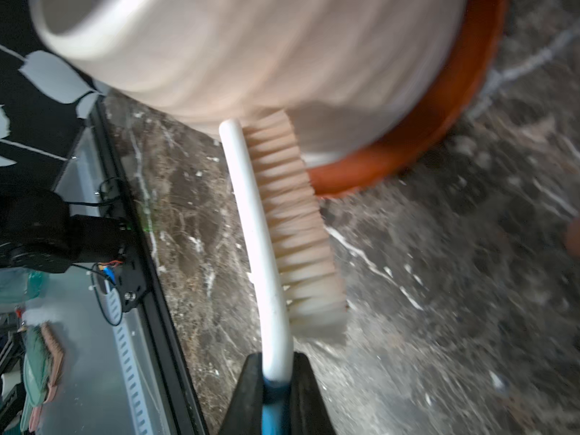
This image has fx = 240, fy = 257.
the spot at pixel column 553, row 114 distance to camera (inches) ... 6
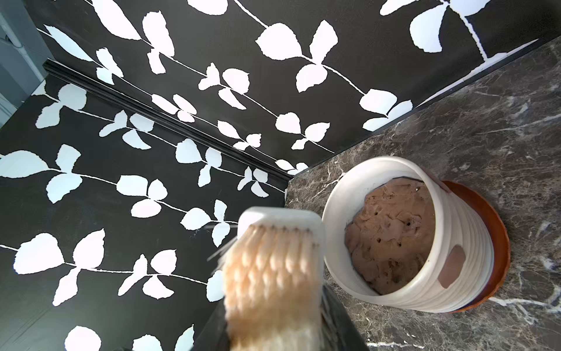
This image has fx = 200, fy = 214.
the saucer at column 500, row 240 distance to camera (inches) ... 11
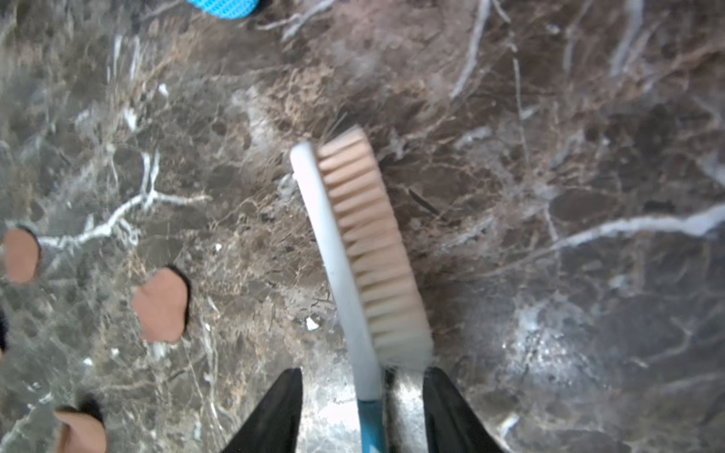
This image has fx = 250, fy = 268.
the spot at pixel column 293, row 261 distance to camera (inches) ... 5
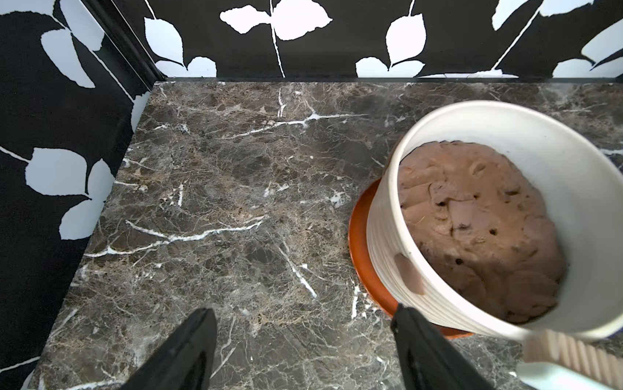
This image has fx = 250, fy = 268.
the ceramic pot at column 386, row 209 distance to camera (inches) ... 9
